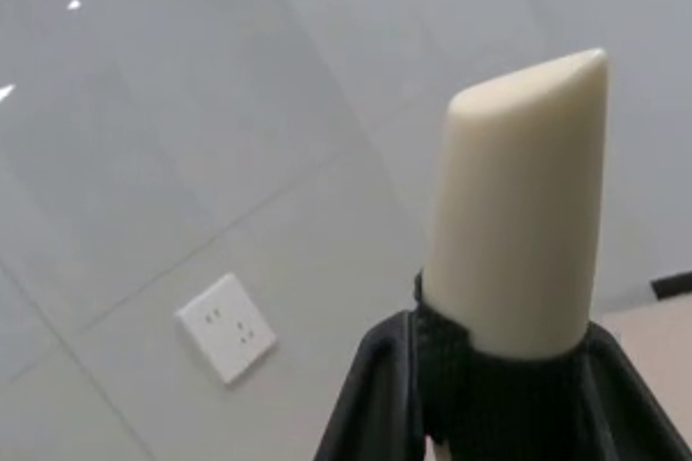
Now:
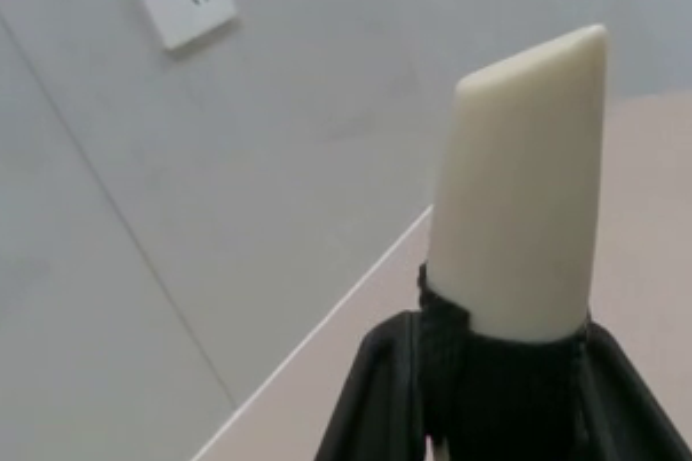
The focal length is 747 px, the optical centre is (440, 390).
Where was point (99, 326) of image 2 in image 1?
out of view
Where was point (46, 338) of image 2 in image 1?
out of view
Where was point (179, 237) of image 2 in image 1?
out of view
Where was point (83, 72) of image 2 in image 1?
[166, 420]
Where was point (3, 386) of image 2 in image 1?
out of view
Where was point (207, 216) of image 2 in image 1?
out of view
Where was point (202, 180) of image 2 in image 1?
out of view
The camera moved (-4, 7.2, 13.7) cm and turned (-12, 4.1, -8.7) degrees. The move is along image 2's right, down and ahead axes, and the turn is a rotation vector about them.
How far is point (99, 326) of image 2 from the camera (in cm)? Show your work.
In image 1: out of view, so can't triangulate
Depth ≈ 54.9 cm
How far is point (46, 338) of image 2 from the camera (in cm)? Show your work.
In image 1: out of view, so can't triangulate
Depth ≈ 51.6 cm
